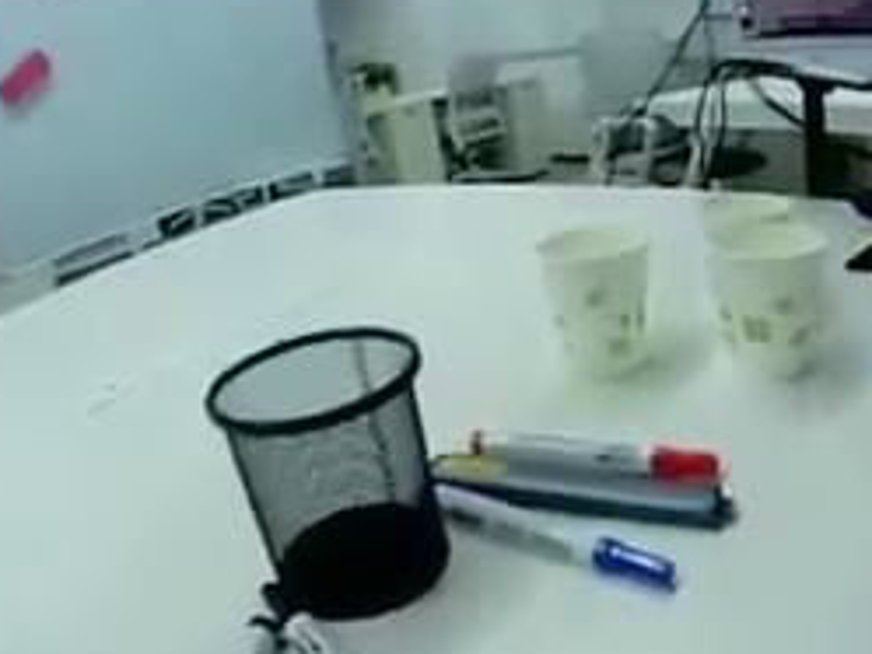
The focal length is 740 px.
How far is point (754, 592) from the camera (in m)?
0.275
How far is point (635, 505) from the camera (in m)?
0.327
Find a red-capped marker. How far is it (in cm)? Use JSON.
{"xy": [516, 449], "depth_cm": 38.2}
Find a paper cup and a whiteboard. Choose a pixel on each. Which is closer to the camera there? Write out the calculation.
Paper cup: at (597, 267), depth: about 42.2 cm
Whiteboard: at (127, 82), depth: about 122.9 cm
Comparison: 42.2 < 122.9
Closer to the camera: paper cup
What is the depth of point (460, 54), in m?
5.497
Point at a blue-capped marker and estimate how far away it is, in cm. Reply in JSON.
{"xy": [471, 512], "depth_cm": 34.2}
